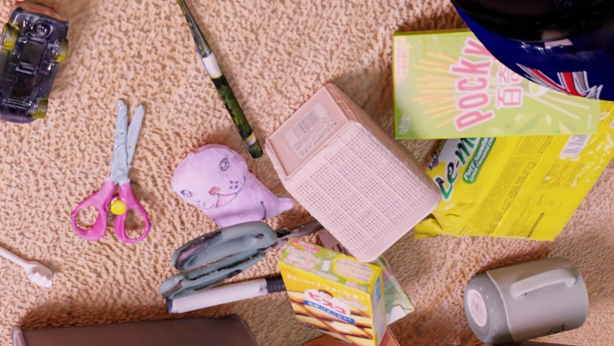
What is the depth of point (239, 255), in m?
0.659
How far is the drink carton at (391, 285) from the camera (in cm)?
74.8
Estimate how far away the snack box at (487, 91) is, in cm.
60.0
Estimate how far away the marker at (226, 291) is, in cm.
74.0
